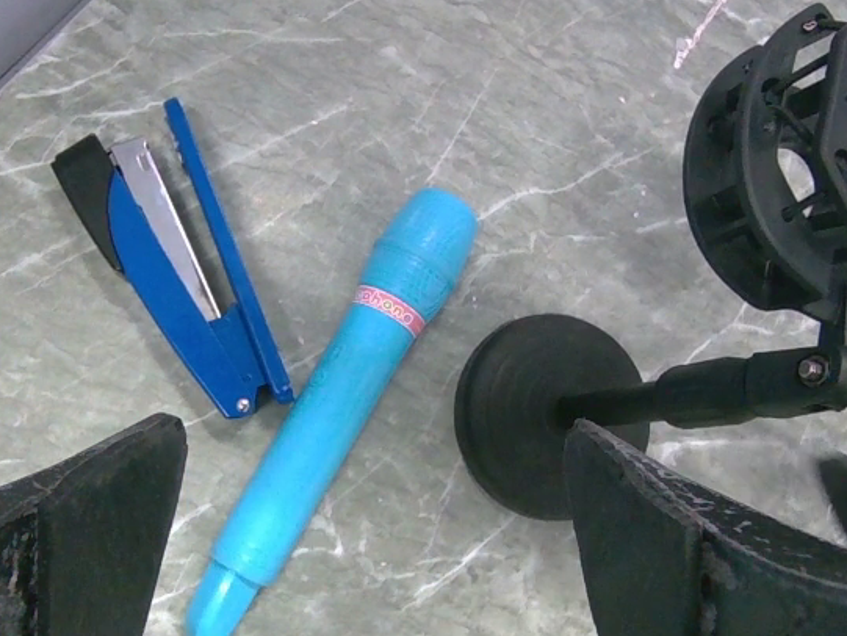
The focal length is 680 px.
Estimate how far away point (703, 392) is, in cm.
23.8
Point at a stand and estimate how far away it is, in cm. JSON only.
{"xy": [796, 249], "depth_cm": 18.2}
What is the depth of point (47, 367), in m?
0.309
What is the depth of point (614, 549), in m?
0.113
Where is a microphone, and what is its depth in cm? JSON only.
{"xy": [423, 249], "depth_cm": 31.9}
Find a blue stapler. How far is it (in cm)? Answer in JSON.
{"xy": [110, 179], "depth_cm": 30.3}
